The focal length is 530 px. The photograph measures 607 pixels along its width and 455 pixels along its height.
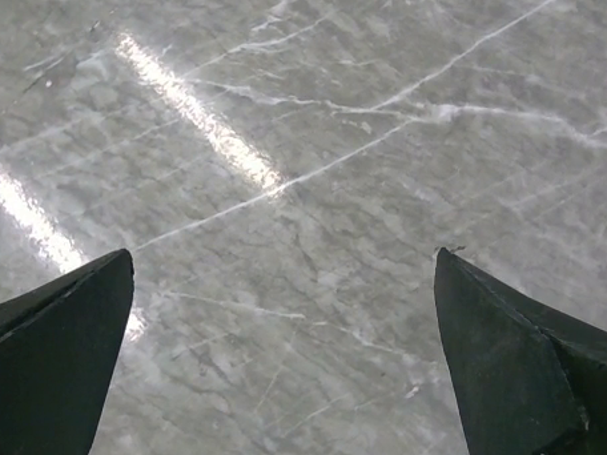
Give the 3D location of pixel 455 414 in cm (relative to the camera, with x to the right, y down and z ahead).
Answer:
(9.5, 11.6, 33.3)

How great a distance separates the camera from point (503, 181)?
1.150 feet

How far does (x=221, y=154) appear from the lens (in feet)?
1.18

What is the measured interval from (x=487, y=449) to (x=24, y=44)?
0.40 metres

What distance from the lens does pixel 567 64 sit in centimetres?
36.0

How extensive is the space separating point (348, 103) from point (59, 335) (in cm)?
28.9

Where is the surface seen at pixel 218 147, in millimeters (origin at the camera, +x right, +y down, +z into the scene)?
(-59, -56, 360)

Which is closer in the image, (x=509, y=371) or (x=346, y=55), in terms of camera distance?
(x=509, y=371)

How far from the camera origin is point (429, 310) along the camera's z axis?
1.119 feet

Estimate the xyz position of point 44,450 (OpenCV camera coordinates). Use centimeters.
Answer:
(-5.0, 4.3, 10.1)

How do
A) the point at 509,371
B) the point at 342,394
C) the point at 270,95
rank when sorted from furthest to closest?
the point at 270,95 → the point at 342,394 → the point at 509,371

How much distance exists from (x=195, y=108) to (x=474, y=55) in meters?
0.20

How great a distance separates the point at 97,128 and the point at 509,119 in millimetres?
287

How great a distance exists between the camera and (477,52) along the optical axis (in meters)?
0.36

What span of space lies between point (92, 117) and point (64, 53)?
5.6cm

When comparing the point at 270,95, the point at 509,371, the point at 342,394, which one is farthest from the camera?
the point at 270,95

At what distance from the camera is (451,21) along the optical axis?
36.7 centimetres

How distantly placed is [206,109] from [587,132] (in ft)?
0.86

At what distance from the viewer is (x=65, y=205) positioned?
1.175 feet

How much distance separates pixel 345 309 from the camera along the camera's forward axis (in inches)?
13.51

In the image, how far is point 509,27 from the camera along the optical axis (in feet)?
1.20

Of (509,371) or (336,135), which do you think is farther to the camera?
(336,135)

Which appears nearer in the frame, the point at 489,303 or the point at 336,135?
the point at 489,303
